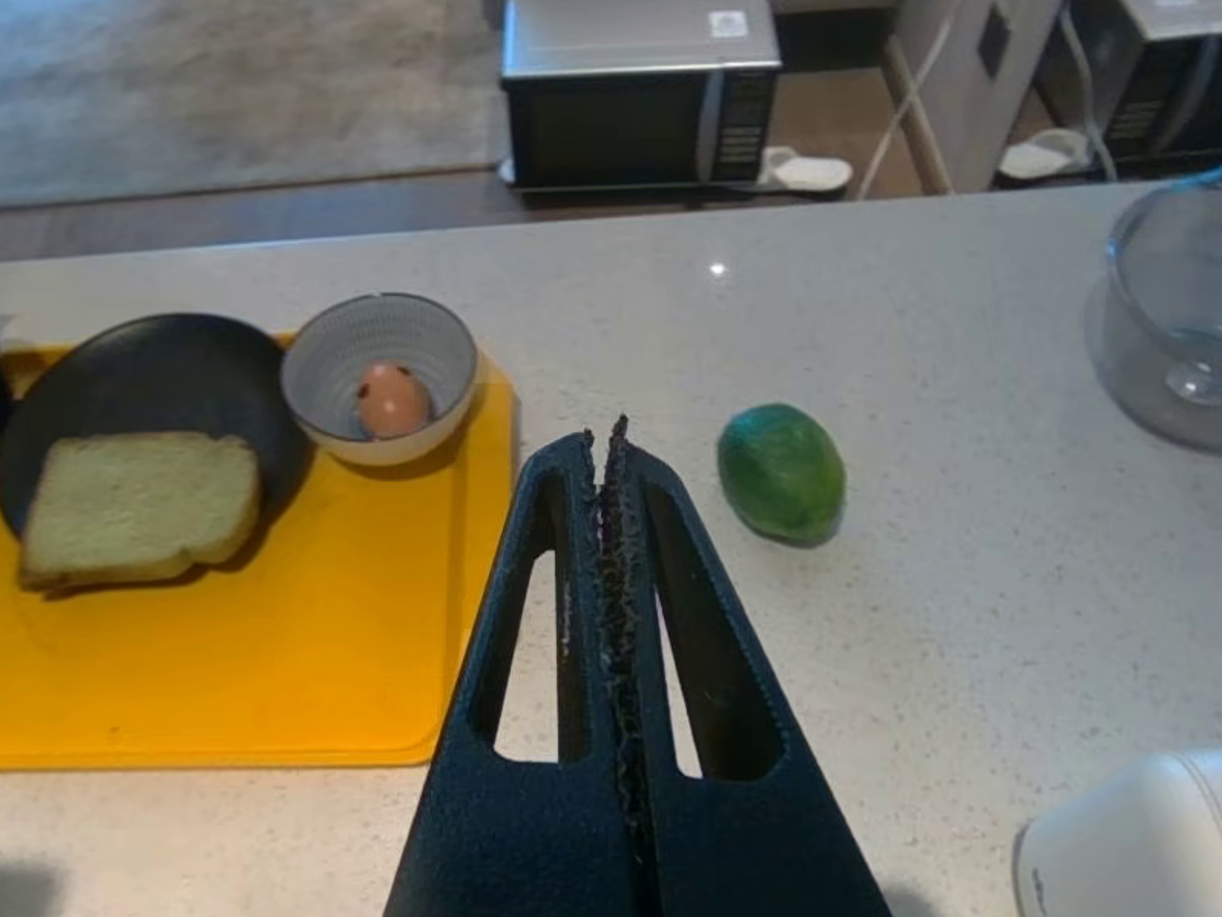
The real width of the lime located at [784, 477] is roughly 68 mm.
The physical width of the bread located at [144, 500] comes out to 138 mm.
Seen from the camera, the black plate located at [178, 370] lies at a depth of 657 mm.
